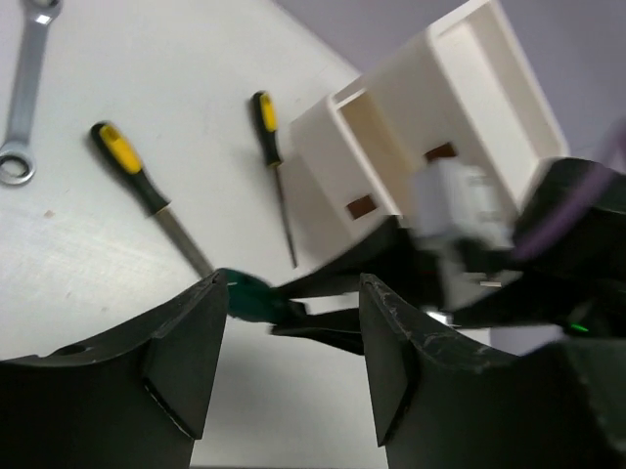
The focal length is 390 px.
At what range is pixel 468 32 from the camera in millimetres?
525

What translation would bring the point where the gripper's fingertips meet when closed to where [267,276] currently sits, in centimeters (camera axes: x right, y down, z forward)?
(-4.5, 3.3, 35.8)

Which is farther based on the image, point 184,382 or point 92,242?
point 92,242

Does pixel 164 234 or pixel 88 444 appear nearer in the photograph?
pixel 88 444

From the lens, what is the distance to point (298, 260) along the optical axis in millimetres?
548

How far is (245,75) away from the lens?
0.569 m

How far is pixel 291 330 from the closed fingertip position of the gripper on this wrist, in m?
0.132

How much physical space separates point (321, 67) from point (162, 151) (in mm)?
369

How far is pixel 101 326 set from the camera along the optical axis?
1.211 feet

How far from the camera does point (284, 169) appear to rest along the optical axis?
22.52 inches

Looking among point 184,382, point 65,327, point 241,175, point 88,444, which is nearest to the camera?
point 88,444

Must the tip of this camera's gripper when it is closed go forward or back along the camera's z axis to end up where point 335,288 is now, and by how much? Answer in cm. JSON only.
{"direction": "forward", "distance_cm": 13.1}

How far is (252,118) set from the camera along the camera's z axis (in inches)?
21.93

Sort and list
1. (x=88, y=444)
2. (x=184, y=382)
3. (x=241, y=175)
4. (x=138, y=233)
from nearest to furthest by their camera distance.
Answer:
(x=88, y=444) → (x=184, y=382) → (x=138, y=233) → (x=241, y=175)

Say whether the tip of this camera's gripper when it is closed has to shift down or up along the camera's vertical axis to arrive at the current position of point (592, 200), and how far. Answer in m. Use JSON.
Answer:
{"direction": "up", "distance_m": 0.036}

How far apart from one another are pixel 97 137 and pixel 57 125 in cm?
4.2

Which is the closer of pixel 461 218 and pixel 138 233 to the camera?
pixel 461 218

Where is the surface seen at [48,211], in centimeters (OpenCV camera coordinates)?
(-24.7, -2.6, 36.4)

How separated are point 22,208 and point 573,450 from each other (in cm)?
43.0

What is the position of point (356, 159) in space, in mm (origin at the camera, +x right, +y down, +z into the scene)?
(60, -92, 451)

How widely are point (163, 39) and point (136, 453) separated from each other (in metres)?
0.535

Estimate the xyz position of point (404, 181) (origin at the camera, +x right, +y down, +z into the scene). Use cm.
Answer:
(13.4, -7.7, 52.0)

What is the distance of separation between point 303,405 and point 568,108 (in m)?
0.789

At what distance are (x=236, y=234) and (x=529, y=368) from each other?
0.466 m

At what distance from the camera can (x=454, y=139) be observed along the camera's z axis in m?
0.453

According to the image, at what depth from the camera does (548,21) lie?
632 mm

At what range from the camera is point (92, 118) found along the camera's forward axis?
411 millimetres
